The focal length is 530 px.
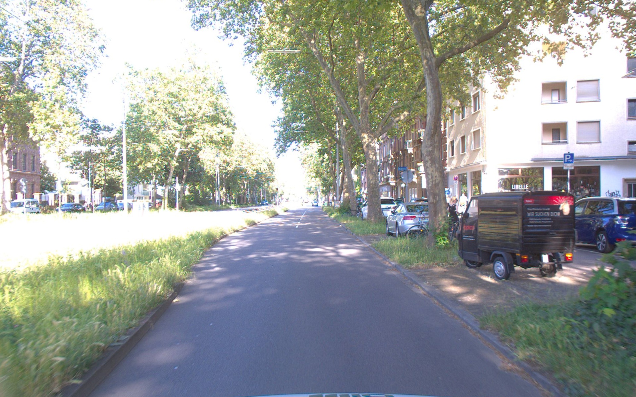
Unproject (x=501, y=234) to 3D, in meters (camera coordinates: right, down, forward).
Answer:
(3.27, 0.69, 9.83)

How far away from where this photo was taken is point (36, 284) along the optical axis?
8.42 m

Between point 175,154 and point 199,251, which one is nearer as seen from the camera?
point 199,251

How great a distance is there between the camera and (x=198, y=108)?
66449mm

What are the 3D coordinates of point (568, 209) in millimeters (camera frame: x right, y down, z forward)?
(4428, 239, 9650)

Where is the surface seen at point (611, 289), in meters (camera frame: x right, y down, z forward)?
(2.58, 0.80, 4.77)

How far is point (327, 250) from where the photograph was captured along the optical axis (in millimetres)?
16600

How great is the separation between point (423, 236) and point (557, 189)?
19.6 feet

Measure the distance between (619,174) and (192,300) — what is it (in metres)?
38.8

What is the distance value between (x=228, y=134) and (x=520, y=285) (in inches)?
2487

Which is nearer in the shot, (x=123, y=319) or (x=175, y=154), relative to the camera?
(x=123, y=319)

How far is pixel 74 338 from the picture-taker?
3961mm

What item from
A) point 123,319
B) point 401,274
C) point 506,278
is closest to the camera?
point 123,319

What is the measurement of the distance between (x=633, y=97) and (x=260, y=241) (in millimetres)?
32024

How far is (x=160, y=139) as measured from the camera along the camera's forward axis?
207ft

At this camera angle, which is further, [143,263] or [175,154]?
[175,154]

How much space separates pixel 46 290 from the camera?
7.26 meters

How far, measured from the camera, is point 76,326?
15.0 ft

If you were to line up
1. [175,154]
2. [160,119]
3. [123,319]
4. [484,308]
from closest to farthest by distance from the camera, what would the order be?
[123,319]
[484,308]
[160,119]
[175,154]

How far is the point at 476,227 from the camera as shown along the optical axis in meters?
10.8

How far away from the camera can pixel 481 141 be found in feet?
139

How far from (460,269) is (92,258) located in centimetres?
724

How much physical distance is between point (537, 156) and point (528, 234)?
110ft
